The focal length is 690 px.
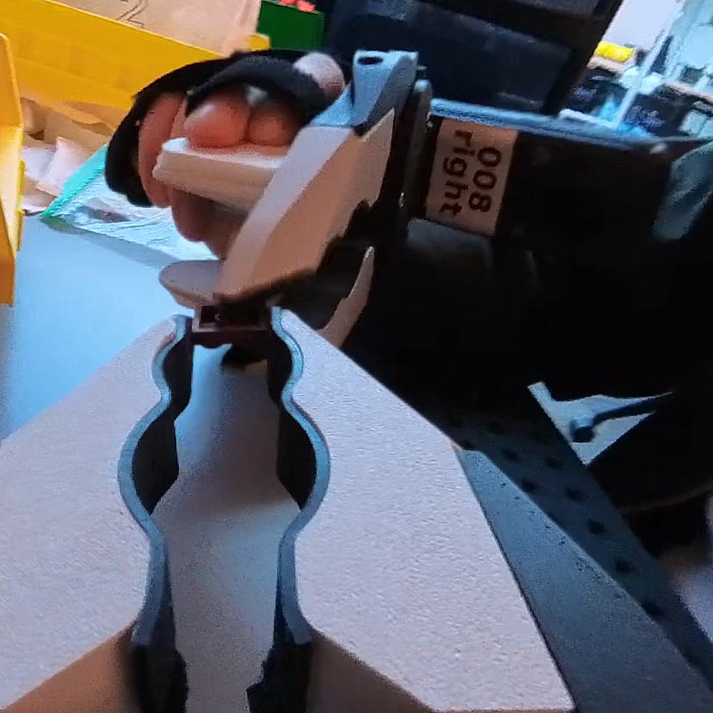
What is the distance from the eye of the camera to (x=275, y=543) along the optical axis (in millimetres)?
269

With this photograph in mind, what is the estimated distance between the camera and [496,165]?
0.270 m

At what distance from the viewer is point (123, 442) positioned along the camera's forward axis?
0.303 ft

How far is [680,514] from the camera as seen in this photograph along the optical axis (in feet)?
1.364

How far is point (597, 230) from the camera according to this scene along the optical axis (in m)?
0.259

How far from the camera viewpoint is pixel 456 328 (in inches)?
16.57

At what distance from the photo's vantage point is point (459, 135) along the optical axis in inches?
10.72

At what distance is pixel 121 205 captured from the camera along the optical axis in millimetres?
477

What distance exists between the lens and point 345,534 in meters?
0.082

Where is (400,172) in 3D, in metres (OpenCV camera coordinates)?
(0.012, -0.061, 0.239)
